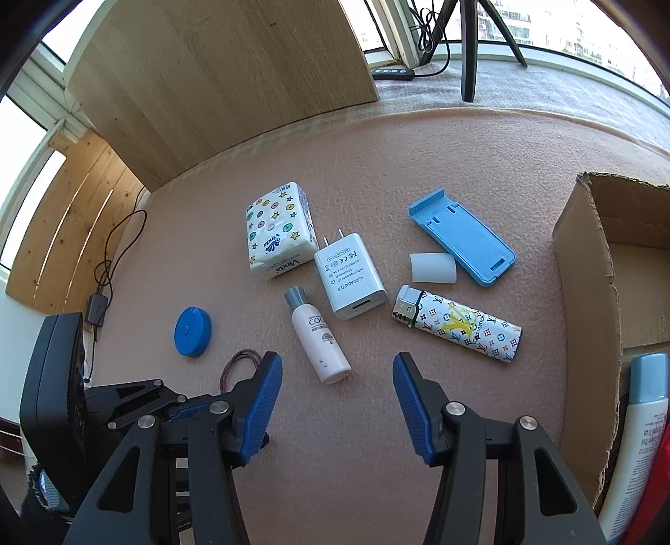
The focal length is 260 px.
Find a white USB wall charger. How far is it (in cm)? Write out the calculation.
Location: (352, 282)
Opposite edges: (322, 283), (371, 261)
Apparent span = √((371 - 322)² + (283 - 261)²) = 54 px
Real span ≈ 3.4 cm
Distance = focal length × real span / apparent span = 260 × 3.4 / 54 = 16.4 cm
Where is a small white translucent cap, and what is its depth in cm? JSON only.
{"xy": [429, 267], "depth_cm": 15.4}
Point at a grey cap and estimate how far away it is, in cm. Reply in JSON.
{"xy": [294, 296], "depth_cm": 18.1}
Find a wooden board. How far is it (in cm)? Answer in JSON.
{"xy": [152, 107], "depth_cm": 27.4}
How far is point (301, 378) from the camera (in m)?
0.173
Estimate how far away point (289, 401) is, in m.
0.170
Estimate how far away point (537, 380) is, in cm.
11.3
